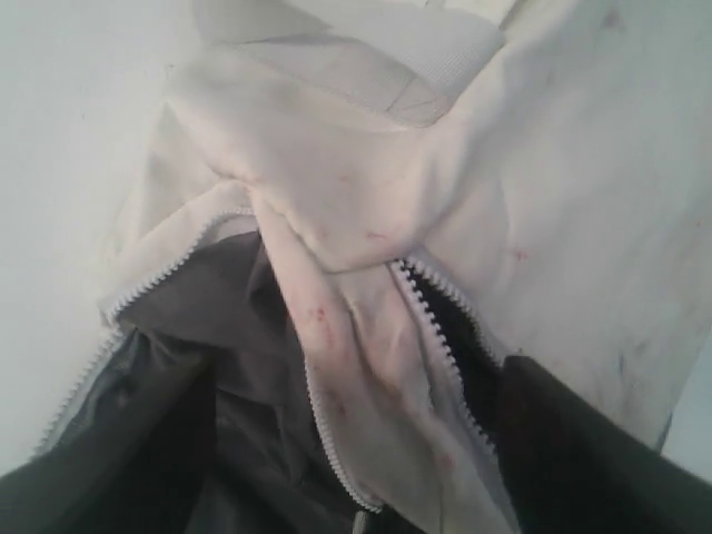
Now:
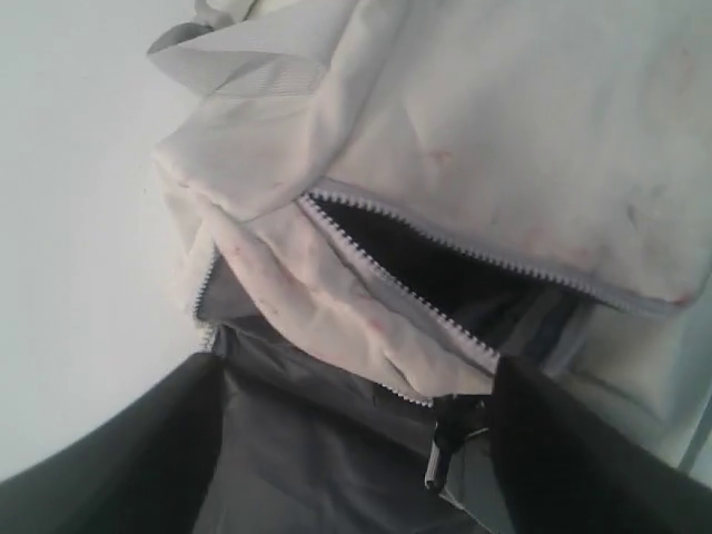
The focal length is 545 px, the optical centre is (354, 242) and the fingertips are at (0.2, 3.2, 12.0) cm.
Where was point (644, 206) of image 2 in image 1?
[631, 360]
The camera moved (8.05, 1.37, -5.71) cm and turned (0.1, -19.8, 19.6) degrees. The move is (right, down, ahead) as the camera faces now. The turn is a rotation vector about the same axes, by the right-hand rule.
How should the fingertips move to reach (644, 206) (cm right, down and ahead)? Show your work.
Same point in image 1: (631, 360)
Lens distortion: small
Without the rotation = (631, 360) rotated by (-0.1, 19.8, -19.6) degrees = (966, 228)
Shift in x = 966 - 644 = 322 px
Pixels from centre = 966 - 354 = 612 px
Depth = (focal length × move right - pixels from centre × move ahead) / shift = (545 × 8.05 - 612 × (-5.71)) / 322 = (4387.25 - (-3494.52)) / 322 = 7881.77 / 322 = 24.5 cm
Right of the camera = (x - centre x) × depth / focal length = (644 - 354) × 24.5 / 545 = 13.0 cm
Down from the camera = (y - centre y) × depth / focal length = (206 - 242) × 24.5 / 545 = -1.6 cm
From the fingertips = (right, down, depth) - fingertips = (13.0, -1.6, 24.5) - (0.2, 3.2, 12.0) = (12.8, -4.8, 12.5) cm
Between the fingers? no
